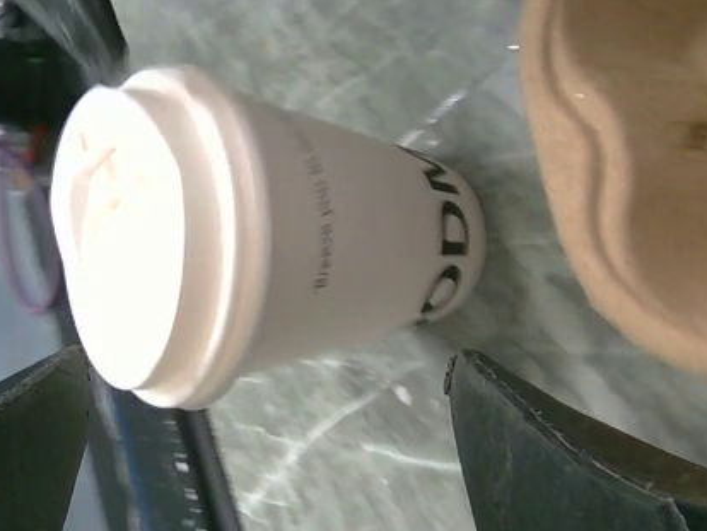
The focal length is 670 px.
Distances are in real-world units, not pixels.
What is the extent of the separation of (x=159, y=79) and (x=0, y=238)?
1.619 feet

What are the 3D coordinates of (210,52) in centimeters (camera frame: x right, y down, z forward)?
(-7.5, -11.2, 34.9)

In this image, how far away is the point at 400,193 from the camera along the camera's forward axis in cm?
19.6

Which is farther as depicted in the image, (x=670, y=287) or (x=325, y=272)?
(x=325, y=272)

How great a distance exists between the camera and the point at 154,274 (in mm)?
153

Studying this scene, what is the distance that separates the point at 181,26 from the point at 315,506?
0.864 ft

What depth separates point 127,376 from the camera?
16.2cm

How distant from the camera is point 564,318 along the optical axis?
0.718 ft

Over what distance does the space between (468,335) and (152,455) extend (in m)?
0.244

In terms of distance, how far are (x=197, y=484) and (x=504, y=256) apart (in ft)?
0.768

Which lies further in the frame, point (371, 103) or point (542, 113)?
point (371, 103)

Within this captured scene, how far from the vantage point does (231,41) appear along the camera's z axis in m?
0.337

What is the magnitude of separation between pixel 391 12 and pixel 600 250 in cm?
16.1

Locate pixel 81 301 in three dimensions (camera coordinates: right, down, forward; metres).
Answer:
(-0.077, 0.010, 0.183)

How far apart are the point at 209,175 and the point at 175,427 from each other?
0.268m

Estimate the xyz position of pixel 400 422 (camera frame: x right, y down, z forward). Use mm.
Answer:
(18, 62, 266)

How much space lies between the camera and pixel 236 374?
0.531 ft

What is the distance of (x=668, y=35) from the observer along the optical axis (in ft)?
0.512

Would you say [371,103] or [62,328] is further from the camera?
[62,328]

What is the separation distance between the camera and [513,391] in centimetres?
11.7

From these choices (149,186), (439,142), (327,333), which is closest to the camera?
(149,186)

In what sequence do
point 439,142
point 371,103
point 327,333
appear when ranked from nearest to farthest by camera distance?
point 327,333
point 439,142
point 371,103

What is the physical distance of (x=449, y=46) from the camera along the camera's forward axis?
247mm
